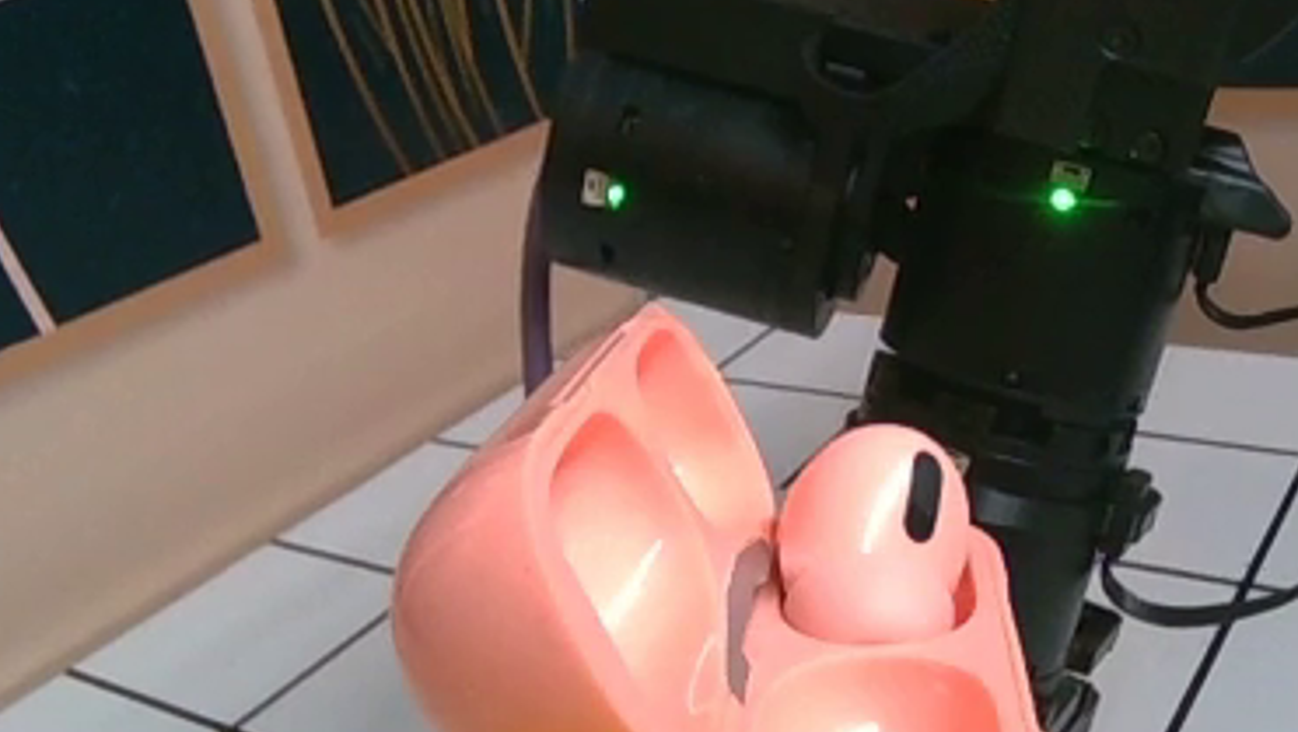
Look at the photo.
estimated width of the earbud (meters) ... 0.013
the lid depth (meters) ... 0.070
